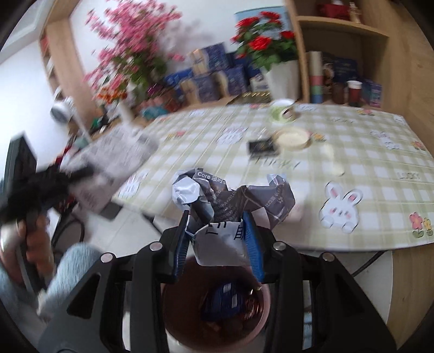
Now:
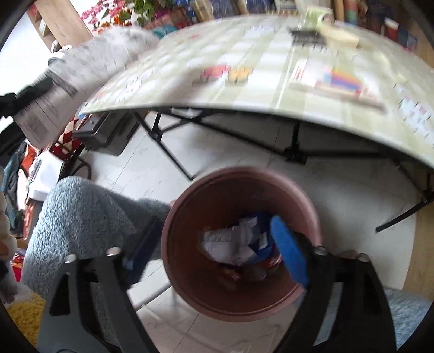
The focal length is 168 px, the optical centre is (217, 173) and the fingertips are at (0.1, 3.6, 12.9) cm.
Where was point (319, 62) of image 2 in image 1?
[263, 181]
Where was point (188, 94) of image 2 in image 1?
[175, 212]
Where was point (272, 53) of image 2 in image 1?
[232, 174]
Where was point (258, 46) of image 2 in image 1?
[224, 163]
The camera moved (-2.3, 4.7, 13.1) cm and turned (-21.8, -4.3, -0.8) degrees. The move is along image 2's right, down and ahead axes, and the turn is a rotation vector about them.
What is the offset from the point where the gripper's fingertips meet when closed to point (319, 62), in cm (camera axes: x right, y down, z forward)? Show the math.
In image 1: (263, 181)
Lens distortion: too large to triangulate
Depth by eye ≈ 14.9 cm
Right of the camera ≈ 13.1 cm
Down from the camera ≈ -14.3 cm
From the fingertips = (right, down, depth) - fingertips = (13.1, -14.3, 14.9) - (0.1, 3.6, 12.9) = (13.0, -17.9, 2.0) cm
If I closed now, would that point be between the fingertips? no
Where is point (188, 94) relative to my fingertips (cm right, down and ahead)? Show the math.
In image 1: (175, 212)
Lens distortion: too large to triangulate
Depth by eye ≈ 18.3 cm
Right of the camera ≈ -3.5 cm
Down from the camera ≈ -9.6 cm
From the fingertips = (right, down, depth) - fingertips = (-3.5, -9.6, 18.3) - (0.1, 3.6, 12.9) = (-3.6, -13.2, 5.4) cm
If I closed now, would that point be between the fingertips? no
